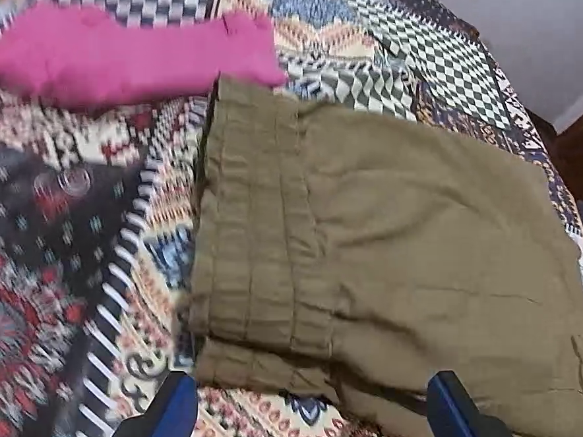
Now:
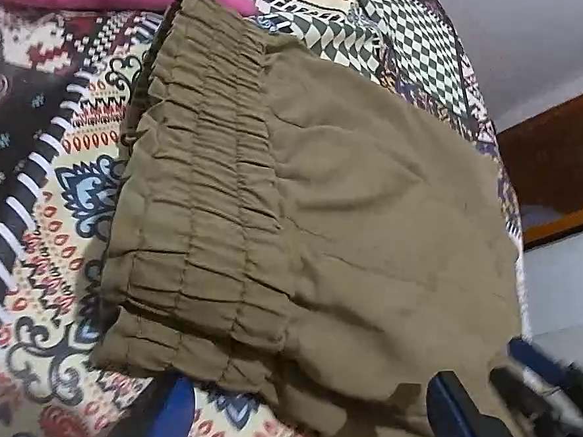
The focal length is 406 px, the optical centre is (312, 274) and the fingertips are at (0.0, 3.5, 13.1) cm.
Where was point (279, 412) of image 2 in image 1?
[343, 410]
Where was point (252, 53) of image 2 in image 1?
[286, 122]
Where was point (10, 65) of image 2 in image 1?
[88, 163]
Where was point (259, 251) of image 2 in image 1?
[305, 283]
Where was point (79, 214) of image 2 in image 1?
[167, 272]
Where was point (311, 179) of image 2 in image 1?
[348, 220]
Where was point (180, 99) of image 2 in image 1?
[232, 175]
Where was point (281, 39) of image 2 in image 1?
[310, 103]
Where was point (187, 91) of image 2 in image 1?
[237, 167]
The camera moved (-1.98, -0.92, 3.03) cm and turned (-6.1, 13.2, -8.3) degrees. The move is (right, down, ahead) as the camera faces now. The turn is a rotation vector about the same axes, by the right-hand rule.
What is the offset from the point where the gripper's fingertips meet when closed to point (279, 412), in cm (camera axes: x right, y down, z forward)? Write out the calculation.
Match in image 1: (343, 410)
Lens distortion: small
Without the rotation = (343, 410) rotated by (6.1, -13.2, 8.3) degrees = (233, 361)
Shift in y = 361 - 412 = -51 px
Pixels from centre = 361 - 274 = 87 px
Depth = (focal length * move down - pixels from centre * move ahead) / shift = (406 * (-0.92) - 87 * 3.03) / (-51) = (-373.52 - 263.61) / (-51) = -637.13 / (-51) = 12.5 cm
Right of the camera: about -1.0 cm
Down from the camera: about 4.5 cm
Offset = (right, down, depth) - fingertips = (-1.0, 4.5, 12.5) - (0.0, 3.5, 13.1) = (-1.0, 1.0, -0.6) cm
If I closed now, would that point be between the fingertips? yes
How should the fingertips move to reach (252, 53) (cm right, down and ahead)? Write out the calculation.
Match in image 1: (286, 122)
Lens distortion: too large to triangulate
Depth by eye: about 16.8 cm
Right of the camera: about -2.8 cm
Down from the camera: about -10.3 cm
Offset = (right, down, depth) - fingertips = (-2.8, -10.3, 16.8) - (0.0, 3.5, 13.1) = (-2.8, -13.8, 3.7) cm
If I closed now, would that point be between the fingertips? no
